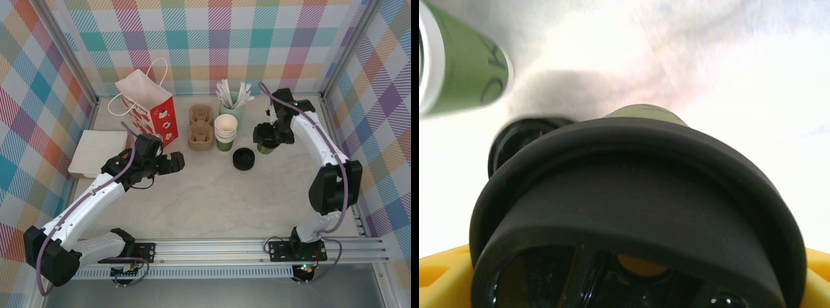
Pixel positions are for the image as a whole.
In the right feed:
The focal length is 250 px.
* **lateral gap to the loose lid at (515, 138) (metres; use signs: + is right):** -0.088
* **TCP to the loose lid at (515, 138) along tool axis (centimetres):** 12.0
